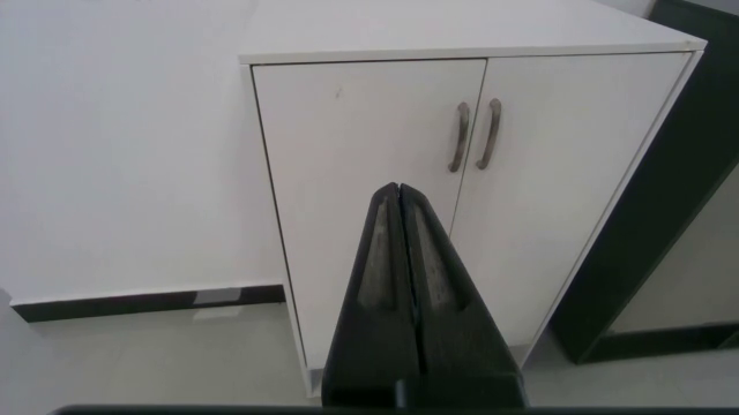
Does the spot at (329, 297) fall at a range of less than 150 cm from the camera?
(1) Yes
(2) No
(1)
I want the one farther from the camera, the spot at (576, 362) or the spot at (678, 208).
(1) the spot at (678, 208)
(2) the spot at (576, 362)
(2)
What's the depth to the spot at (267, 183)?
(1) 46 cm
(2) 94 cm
(1)
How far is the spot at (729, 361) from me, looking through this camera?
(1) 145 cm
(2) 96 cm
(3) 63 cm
(2)
